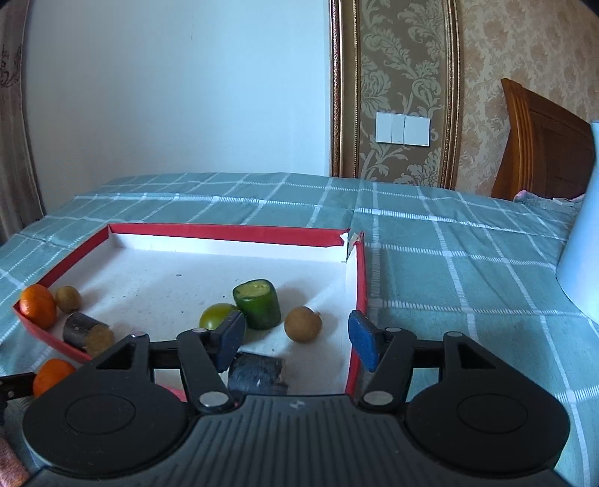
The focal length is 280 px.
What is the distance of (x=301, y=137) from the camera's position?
0.81 metres

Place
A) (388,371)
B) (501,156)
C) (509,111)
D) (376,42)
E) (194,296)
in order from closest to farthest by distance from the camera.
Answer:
(388,371) < (194,296) < (376,42) < (509,111) < (501,156)

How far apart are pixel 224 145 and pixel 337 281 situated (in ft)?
2.33

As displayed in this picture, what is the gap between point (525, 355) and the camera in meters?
0.16

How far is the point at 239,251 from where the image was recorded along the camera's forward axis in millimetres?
294

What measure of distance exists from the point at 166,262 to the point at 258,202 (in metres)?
0.20

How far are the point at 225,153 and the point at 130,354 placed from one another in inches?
32.92

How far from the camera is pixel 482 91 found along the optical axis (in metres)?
0.69

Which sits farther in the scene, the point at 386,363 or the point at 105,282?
the point at 105,282

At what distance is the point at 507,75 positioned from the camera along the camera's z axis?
0.64 m

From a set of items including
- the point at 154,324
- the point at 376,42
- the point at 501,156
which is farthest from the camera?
the point at 501,156

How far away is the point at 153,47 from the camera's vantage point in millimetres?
633

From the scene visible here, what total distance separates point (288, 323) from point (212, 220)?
0.824ft

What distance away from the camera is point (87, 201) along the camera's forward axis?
0.53 metres

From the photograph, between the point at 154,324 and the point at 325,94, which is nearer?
the point at 154,324

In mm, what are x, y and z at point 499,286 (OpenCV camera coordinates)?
(218, 40, 242)

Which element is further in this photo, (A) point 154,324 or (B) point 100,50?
(B) point 100,50

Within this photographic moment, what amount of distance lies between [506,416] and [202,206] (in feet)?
1.53

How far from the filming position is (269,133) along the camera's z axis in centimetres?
79.9

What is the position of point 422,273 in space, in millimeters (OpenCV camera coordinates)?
(130, 25, 271)

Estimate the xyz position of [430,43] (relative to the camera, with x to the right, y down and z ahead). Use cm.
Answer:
(39.1, -60.3, 58.4)

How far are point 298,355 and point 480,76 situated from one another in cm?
102.3

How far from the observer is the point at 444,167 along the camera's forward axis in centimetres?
77.3
